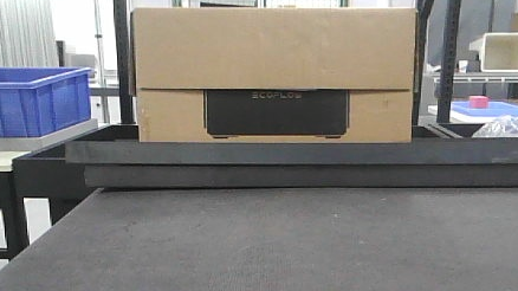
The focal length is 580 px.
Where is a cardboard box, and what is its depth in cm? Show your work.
Pixel: (221, 73)
Opposite edges: (135, 75), (412, 75)
Span in pixels = 412 - 135 = 277 px
Real span ≈ 45.4 cm
Distance from the camera = focal length · real span / span in pixels = 580 · 45.4 / 277 = 95.1 cm
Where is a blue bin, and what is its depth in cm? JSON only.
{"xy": [25, 103], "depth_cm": 148.9}
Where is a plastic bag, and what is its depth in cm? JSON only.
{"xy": [505, 127], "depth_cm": 171.1}
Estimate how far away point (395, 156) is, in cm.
95.6
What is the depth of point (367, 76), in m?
0.95
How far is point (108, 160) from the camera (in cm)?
95.3
